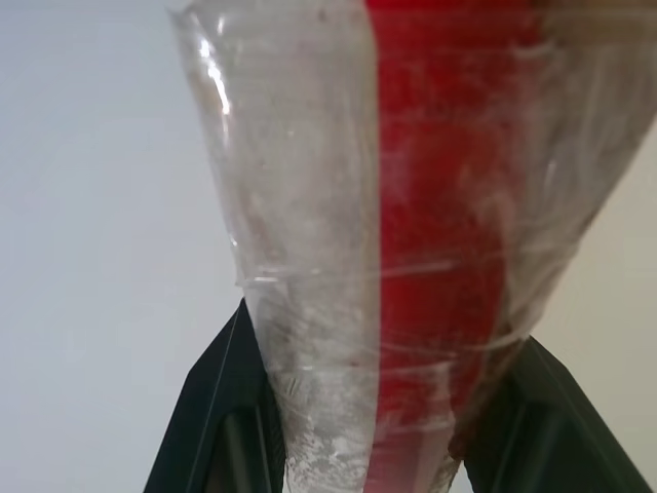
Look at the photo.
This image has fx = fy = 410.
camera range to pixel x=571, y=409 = 6.4 cm
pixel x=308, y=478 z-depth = 7.5 cm
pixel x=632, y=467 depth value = 6.0 cm
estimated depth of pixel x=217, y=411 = 6.1 cm
